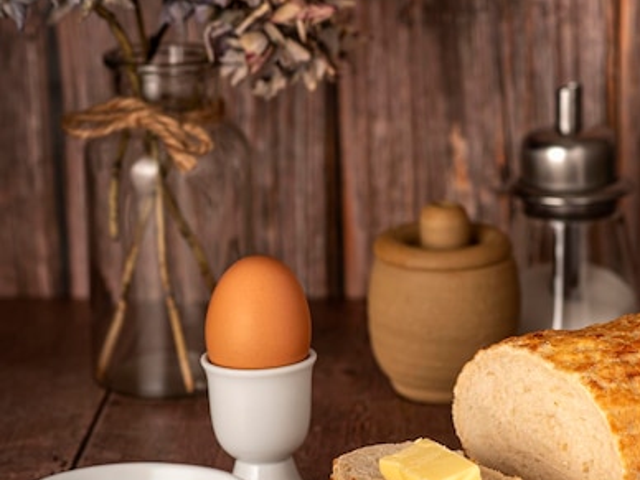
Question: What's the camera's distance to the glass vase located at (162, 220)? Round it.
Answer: roughly 1.21 m

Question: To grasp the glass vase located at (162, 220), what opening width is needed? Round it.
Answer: roughly 0.08 m

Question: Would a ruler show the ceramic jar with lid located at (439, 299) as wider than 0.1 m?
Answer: nope

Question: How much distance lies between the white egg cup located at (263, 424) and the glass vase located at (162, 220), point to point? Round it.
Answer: roughly 0.22 m

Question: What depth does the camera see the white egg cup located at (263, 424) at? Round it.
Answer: roughly 1.02 m

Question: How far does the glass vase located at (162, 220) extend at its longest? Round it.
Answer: roughly 0.18 m

